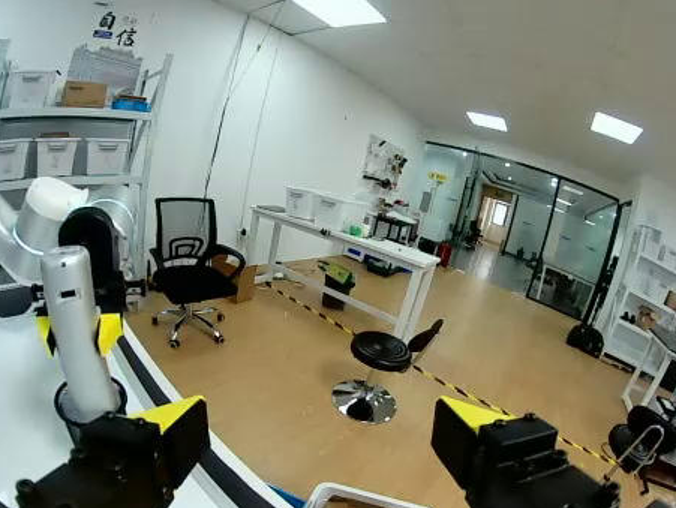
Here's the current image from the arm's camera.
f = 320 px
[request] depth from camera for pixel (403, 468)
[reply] 119.9cm.
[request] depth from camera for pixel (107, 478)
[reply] 4.0cm.
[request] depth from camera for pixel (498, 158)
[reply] 554.9cm.
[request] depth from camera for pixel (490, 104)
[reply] 374.5cm.
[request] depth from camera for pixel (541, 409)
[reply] 177.0cm.
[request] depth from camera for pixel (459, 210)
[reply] 579.6cm.
